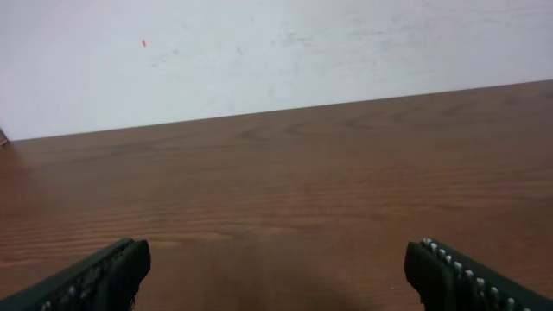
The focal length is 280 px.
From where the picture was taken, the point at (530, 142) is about 42.5 cm away.
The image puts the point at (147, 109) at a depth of 59.2 cm.
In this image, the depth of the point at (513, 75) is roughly 62.4 cm.
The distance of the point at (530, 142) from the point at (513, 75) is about 29.2 cm.
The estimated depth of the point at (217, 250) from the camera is 30.4 cm.
